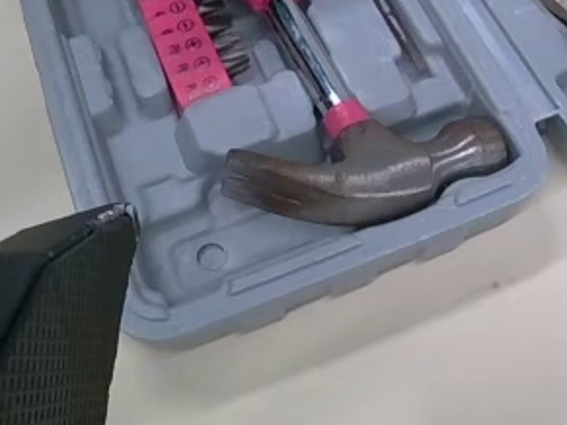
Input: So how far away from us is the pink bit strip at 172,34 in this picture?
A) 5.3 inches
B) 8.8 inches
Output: B)
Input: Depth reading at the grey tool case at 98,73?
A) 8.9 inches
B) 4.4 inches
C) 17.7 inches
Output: A)
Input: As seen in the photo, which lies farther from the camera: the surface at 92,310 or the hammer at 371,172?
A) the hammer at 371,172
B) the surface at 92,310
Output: A)
